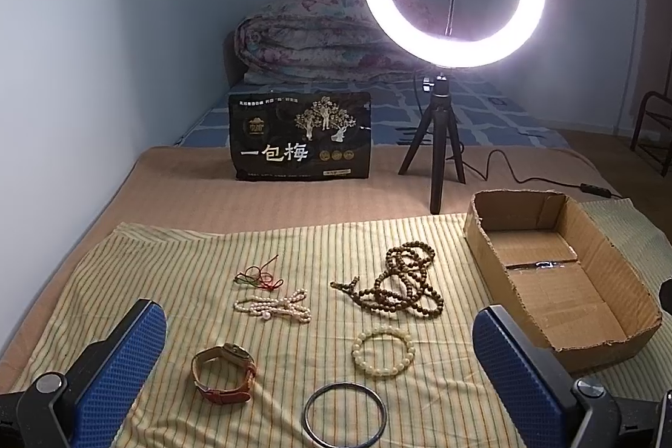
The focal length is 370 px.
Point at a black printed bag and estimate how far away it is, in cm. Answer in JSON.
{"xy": [300, 145], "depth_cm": 60.8}
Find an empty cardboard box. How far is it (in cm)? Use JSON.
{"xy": [611, 296], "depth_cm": 33.2}
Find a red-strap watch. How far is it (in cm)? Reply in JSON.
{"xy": [225, 372], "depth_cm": 31.7}
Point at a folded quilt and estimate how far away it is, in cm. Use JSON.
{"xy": [308, 42], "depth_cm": 119.2}
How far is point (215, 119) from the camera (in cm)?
98.2
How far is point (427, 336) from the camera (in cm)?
34.3
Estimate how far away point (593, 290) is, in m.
0.36
